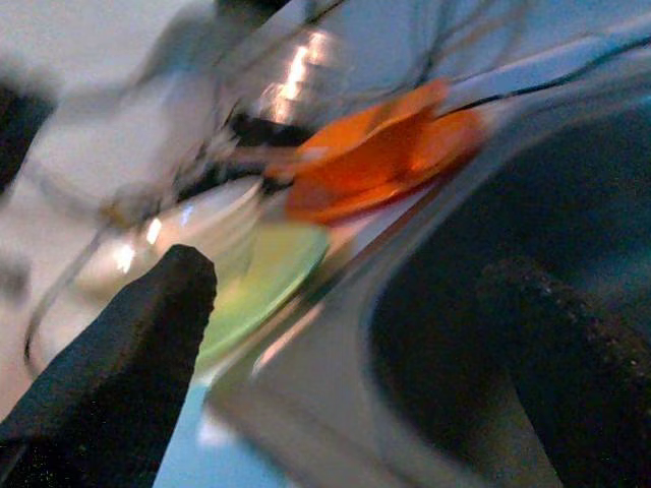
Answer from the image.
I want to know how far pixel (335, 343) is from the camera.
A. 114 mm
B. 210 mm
B. 210 mm
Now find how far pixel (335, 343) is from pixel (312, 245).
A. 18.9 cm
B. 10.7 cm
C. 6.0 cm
B. 10.7 cm
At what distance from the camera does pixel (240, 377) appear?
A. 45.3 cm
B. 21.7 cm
B. 21.7 cm
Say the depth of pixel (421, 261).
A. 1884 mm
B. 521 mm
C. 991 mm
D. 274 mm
D. 274 mm
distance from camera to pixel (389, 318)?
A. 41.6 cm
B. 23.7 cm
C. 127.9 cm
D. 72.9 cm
B. 23.7 cm
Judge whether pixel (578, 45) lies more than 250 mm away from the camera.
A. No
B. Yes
B. Yes
